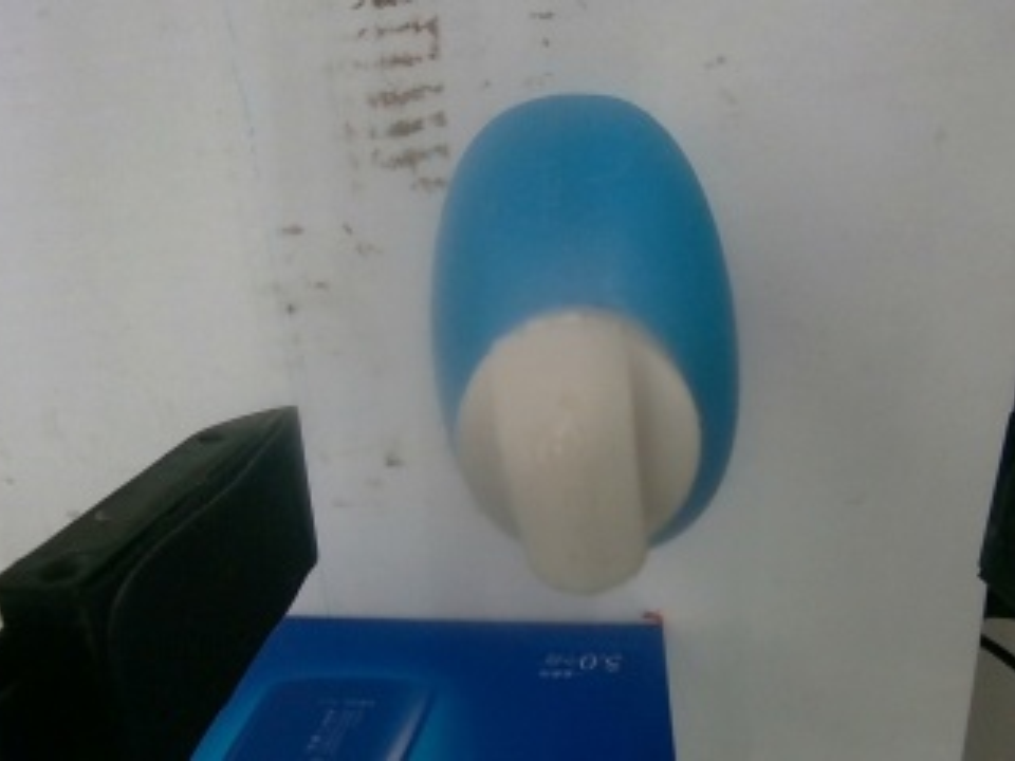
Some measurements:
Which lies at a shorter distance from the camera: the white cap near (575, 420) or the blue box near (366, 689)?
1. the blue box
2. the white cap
2
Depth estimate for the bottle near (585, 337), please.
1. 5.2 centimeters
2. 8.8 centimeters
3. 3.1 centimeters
2
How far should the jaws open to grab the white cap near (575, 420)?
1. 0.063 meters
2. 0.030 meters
2
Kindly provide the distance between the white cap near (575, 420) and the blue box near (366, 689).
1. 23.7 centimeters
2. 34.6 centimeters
1
